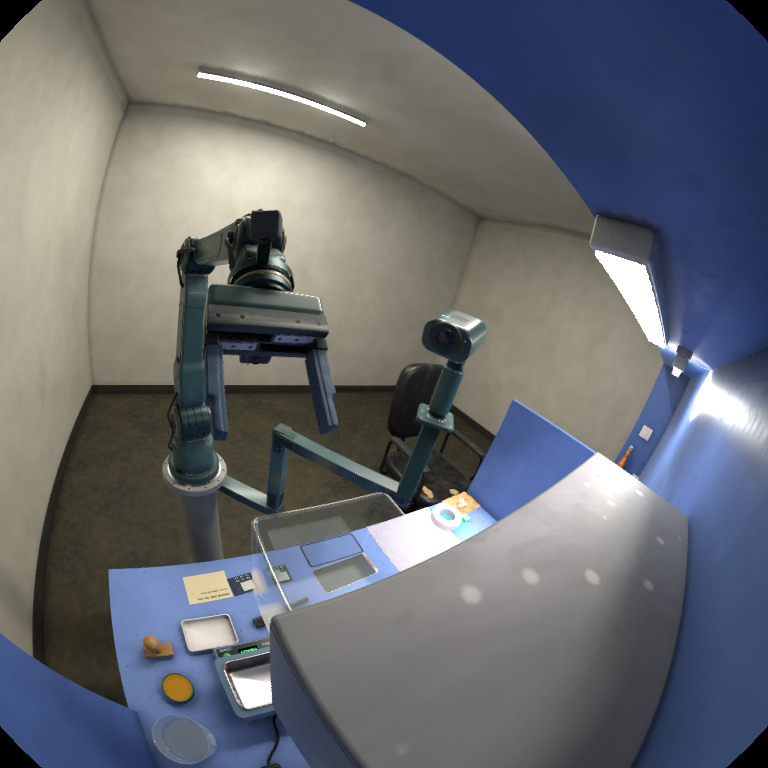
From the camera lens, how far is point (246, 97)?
4.318 feet

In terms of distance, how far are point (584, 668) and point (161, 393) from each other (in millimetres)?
3116

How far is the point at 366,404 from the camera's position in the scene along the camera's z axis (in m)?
3.432

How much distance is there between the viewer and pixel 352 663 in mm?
78

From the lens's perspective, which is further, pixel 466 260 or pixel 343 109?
pixel 466 260

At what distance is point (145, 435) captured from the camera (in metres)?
1.820

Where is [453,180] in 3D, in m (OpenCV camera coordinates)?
(0.653, -1.913, 2.432)

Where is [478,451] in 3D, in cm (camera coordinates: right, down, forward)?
(55.5, 39.6, 173.5)

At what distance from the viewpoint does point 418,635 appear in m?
0.094

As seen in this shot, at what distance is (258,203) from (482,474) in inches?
99.78

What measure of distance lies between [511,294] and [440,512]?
114.83 inches

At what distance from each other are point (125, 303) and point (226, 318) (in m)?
2.630

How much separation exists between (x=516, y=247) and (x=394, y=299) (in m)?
1.554

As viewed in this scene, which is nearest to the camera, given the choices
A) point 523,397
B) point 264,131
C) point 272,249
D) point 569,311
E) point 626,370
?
point 272,249

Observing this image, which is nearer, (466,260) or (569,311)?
(569,311)

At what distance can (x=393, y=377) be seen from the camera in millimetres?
3889

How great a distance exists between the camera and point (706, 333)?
0.968 ft

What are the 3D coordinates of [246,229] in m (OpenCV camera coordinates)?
(-0.147, -0.165, 0.281)

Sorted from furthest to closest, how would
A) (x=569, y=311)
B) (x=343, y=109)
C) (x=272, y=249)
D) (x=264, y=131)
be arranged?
(x=569, y=311) → (x=264, y=131) → (x=343, y=109) → (x=272, y=249)

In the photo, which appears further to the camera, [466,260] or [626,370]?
[466,260]

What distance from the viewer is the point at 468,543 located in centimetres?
15.1

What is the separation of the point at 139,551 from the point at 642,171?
1944 mm

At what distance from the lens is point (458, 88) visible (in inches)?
38.52
